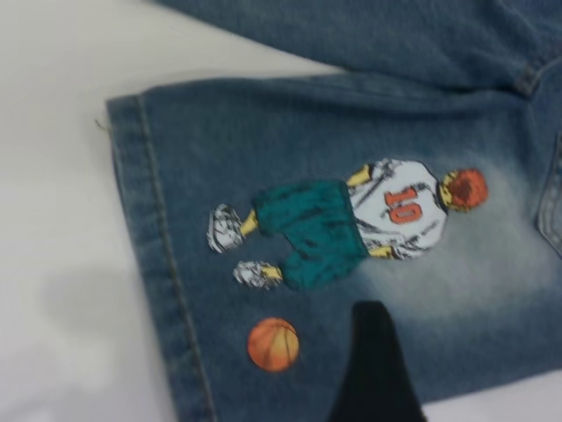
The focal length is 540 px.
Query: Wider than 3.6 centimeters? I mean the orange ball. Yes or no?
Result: no
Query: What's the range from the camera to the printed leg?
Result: The depth is 28.2 centimeters.
